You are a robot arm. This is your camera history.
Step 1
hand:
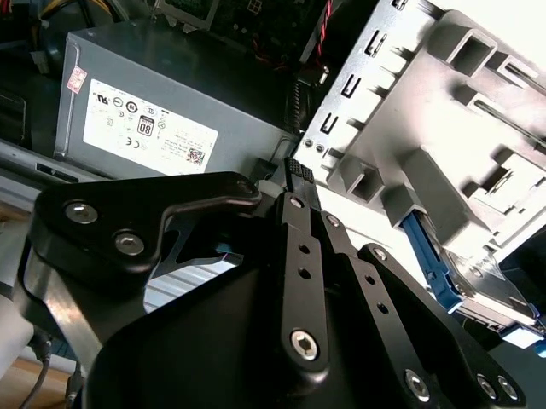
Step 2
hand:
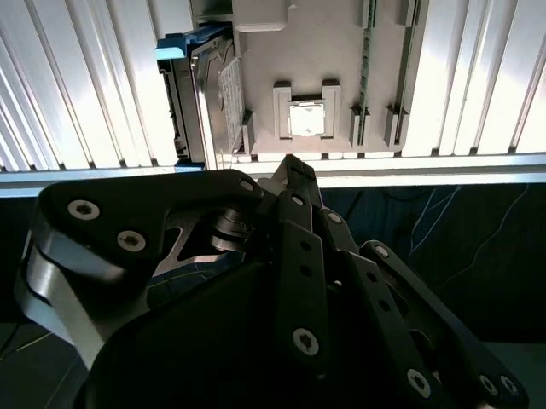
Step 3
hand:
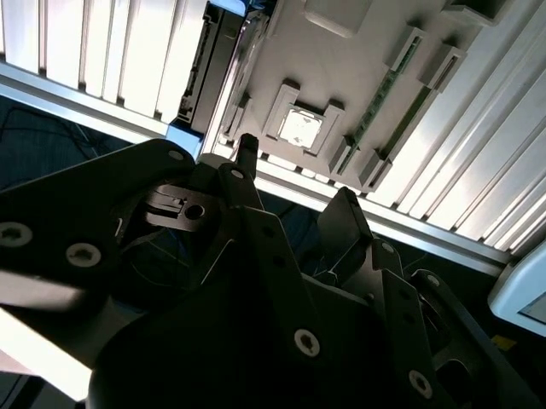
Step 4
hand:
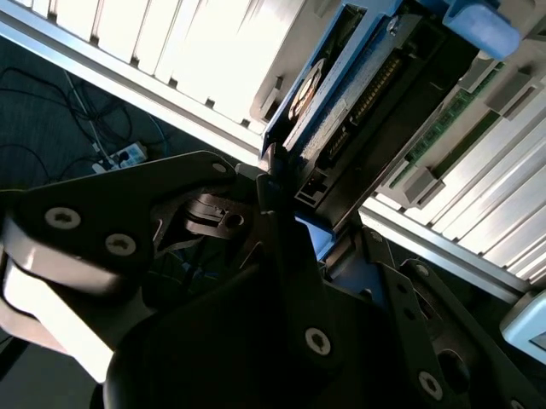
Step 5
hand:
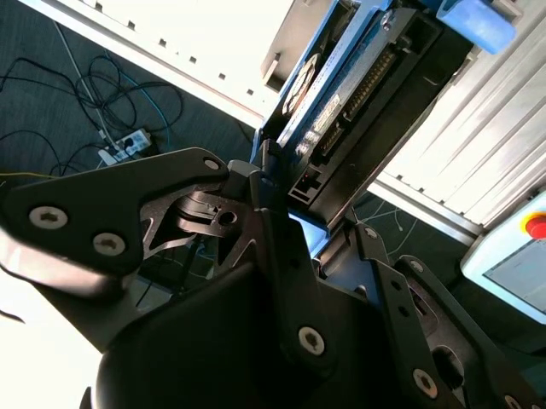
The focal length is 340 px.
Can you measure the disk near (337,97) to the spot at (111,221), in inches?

4 in

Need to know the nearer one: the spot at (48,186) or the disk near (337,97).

the spot at (48,186)

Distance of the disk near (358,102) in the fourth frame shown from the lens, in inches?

5 in

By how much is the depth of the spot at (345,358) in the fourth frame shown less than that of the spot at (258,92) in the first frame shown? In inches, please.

6 in

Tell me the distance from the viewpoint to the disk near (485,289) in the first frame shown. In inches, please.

11 in

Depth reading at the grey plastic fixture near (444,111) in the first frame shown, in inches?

13 in

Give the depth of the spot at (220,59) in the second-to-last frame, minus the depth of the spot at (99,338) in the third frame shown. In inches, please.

10 in

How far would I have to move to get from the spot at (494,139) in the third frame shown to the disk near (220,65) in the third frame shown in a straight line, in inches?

12 in

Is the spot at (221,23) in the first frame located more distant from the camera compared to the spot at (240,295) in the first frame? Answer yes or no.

yes

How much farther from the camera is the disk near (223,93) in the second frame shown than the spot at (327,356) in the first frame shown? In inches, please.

7 in

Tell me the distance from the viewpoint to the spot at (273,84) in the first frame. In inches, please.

11 in

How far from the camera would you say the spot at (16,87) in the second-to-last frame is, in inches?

47 in

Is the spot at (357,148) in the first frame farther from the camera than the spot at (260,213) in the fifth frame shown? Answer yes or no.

yes

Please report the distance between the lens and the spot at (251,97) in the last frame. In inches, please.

17 in

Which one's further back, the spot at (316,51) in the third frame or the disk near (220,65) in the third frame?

the spot at (316,51) in the third frame

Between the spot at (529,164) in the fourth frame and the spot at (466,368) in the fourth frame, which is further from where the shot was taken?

the spot at (529,164) in the fourth frame

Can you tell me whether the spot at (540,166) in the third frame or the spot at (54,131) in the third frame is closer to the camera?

the spot at (540,166) in the third frame

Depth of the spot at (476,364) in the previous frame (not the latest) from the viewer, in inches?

4 in

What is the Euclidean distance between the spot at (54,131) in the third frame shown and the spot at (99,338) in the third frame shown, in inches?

58 in

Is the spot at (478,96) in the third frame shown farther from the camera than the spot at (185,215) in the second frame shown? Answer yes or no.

yes

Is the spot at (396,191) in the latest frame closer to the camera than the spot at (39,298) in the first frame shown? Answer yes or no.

no

